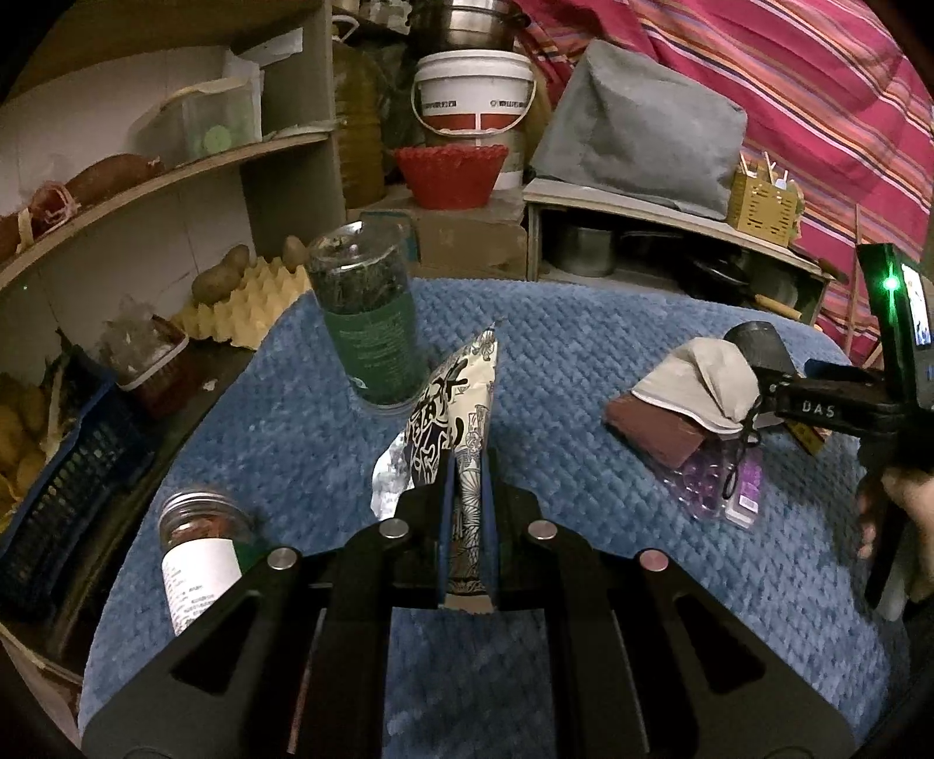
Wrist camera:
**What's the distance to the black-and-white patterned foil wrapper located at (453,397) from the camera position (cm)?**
Somewhere near 12.7 centimeters.

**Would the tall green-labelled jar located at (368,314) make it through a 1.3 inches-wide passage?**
no

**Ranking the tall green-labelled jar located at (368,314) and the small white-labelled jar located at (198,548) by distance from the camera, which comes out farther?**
The tall green-labelled jar, I'd say.

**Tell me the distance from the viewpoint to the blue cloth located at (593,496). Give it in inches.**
It's about 7.6 inches away.

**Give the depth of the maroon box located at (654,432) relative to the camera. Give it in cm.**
19.9 centimeters or so.

